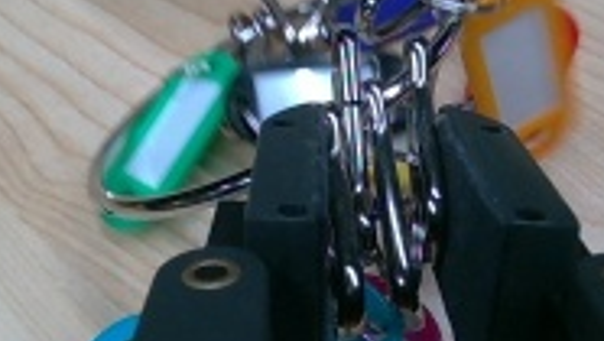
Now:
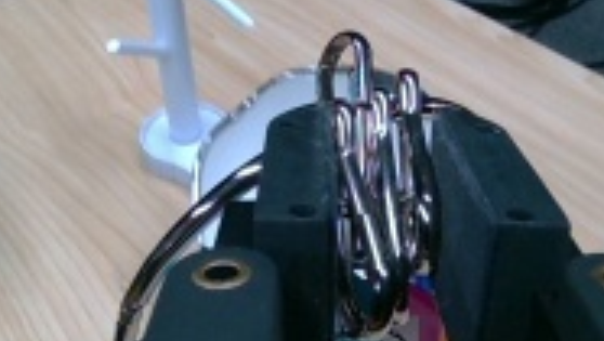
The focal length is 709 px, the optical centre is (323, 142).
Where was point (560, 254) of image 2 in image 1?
on the gripper
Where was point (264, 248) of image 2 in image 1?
on the gripper
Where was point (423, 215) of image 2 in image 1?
moved
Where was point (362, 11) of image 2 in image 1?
out of view
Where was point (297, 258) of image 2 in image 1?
on the gripper
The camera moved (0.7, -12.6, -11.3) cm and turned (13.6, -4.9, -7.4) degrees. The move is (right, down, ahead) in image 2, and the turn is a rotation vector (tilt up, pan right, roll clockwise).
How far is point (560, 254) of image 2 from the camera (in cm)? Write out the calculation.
In image 1: it moves with the camera, so can't triangulate
Depth ≈ 7.3 cm
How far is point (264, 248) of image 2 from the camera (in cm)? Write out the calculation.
In image 1: it moves with the camera, so can't triangulate
Depth ≈ 7.6 cm
